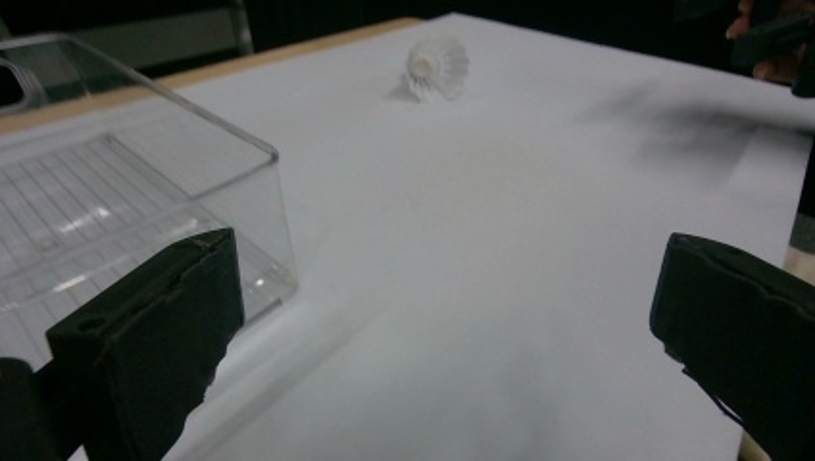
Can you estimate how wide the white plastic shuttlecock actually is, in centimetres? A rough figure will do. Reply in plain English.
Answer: The breadth of the white plastic shuttlecock is about 6 centimetres.
